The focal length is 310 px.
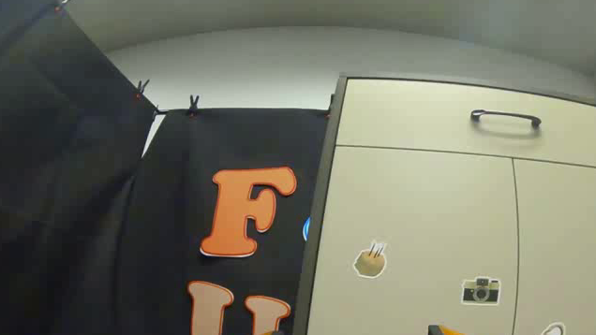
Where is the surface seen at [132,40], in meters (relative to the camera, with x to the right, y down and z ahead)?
(-1.605, -1.355, 2.253)

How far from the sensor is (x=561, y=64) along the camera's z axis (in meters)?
1.480

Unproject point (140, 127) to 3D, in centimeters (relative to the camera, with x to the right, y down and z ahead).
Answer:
(-60.5, -18.0, 101.8)

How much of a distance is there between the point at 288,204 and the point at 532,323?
711 mm

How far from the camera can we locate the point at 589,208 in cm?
27.1

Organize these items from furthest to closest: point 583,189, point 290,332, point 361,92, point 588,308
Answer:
point 290,332 > point 361,92 > point 583,189 > point 588,308

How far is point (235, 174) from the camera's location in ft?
3.126

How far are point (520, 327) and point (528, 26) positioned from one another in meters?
2.131

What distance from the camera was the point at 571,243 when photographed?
259 mm

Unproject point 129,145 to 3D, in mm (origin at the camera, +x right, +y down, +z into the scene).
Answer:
(-612, -101, 958)

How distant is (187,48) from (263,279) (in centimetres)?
202.7

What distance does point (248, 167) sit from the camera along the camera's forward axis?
96.4 cm

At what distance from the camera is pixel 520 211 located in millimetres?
308

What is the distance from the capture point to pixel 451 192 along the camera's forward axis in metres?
0.352

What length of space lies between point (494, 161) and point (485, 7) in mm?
1797

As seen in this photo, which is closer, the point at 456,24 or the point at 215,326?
the point at 215,326

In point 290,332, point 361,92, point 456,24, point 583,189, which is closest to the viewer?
point 583,189

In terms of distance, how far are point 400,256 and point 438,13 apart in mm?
1988

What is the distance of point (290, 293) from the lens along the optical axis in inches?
28.37

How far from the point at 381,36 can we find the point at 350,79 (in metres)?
1.659

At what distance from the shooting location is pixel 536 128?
366 millimetres

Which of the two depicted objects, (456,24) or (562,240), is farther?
(456,24)

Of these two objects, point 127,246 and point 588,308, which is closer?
point 588,308
